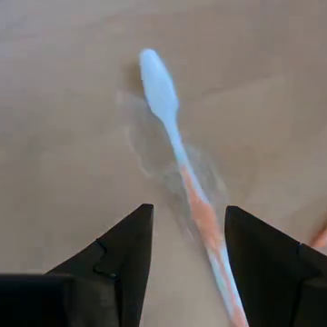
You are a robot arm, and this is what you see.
Prompt: Along the approach axis only, how far from the fingertips to the wrapped orange-and-white toothbrush at column 176, row 149 in m? Answer in a sentence.
Response: Along where the gripper points, the separation between its tips and the wrapped orange-and-white toothbrush at column 176, row 149 is 0.055m.

Prompt: For alignment with the wrapped orange-and-white toothbrush at column 176, row 149, how should the TCP move across and up or down in its own frame in m? Answer in a sentence.
Response: The horizontal and vertical correction to target the wrapped orange-and-white toothbrush at column 176, row 149 is 0.002m left and 0.010m up.

